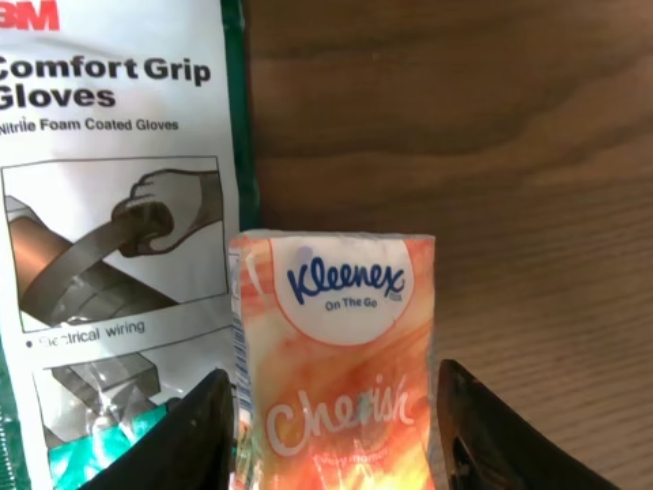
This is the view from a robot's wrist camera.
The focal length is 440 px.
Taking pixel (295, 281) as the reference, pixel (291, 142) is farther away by 33 mm.
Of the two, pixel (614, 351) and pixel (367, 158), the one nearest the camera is pixel (367, 158).
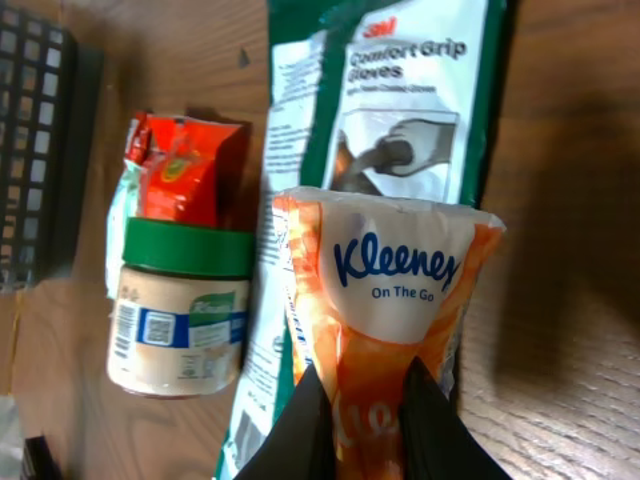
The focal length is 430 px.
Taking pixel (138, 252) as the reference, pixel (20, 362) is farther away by 666 mm.
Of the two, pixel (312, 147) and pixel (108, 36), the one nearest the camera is pixel (312, 147).
